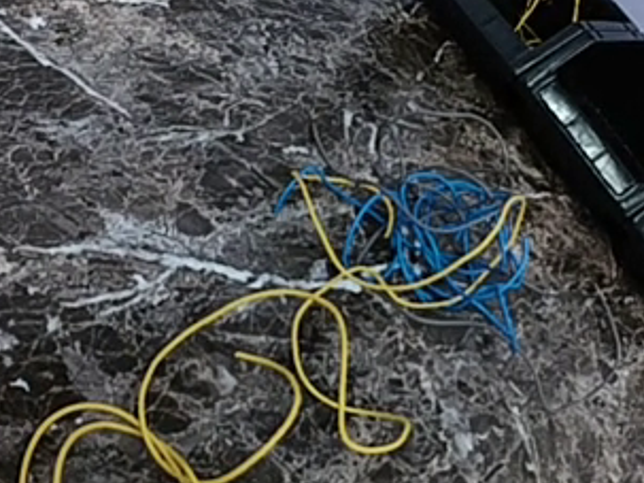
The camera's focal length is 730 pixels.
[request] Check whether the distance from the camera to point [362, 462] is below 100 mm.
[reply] No.
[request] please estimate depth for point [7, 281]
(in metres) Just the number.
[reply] 0.229
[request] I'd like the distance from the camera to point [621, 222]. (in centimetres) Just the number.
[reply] 45.3
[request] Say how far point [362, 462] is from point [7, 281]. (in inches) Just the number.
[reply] 5.6
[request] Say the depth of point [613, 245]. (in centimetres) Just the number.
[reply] 47.5
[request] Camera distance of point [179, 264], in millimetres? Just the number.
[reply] 274
